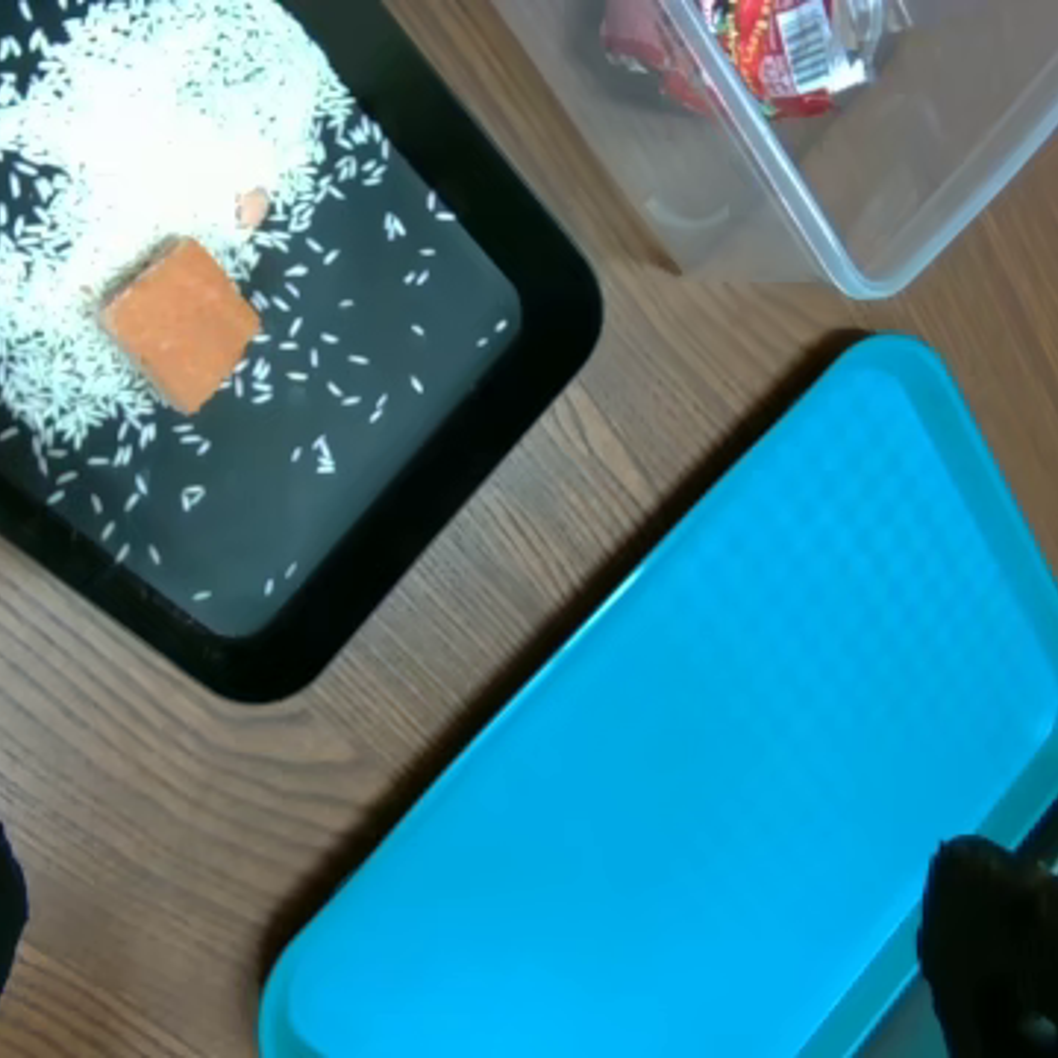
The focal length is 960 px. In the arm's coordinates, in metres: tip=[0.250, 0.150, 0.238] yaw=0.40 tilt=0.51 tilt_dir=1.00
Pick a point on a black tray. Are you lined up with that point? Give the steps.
Black tray: pixel (251, 642)
Spot straight below the gripper: (157, 510)
Offset right in the picture: about 0.029 m
Offset up in the picture: about -0.047 m
Picture right, in the arm's axes = (cos(yaw), sin(yaw)) = (cos(0.40), sin(0.40)) = (0.921, 0.389)
Picture up, in the arm's axes = (-sin(yaw), cos(yaw)) = (-0.389, 0.921)
Move = offset right * picture right + offset up * picture up = 0.029 * (0.921, 0.389) + (-0.047) * (-0.389, 0.921) = (0.045, -0.032) m
New position = tip + move = (0.250, 0.150) + (0.045, -0.032) = (0.295, 0.118) m
Distance to move = sqrt(0.045^2 + (-0.032)^2) = 0.055 m
Lined up (within 0.02 m)? 0.055 >= 0.02, so no
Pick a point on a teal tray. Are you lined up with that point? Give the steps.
Teal tray: pixel (812, 706)
Spot straight below the gripper: (157, 510)
Offset right in the picture: about 0.292 m
Offset up in the picture: about -0.110 m
Picture right, in the arm's axes = (cos(yaw), sin(yaw)) = (cos(0.40), sin(0.40)) = (0.921, 0.389)
Picture up, in the arm's axes = (-sin(yaw), cos(yaw)) = (-0.389, 0.921)
Move = offset right * picture right + offset up * picture up = 0.292 * (0.921, 0.389) + (-0.110) * (-0.389, 0.921) = (0.312, 0.012) m
New position = tip + move = (0.250, 0.150) + (0.312, 0.012) = (0.562, 0.162) m
Distance to move = sqrt(0.312^2 + 0.012^2) = 0.312 m
Lined up (within 0.02 m)? 0.312 >= 0.02, so no
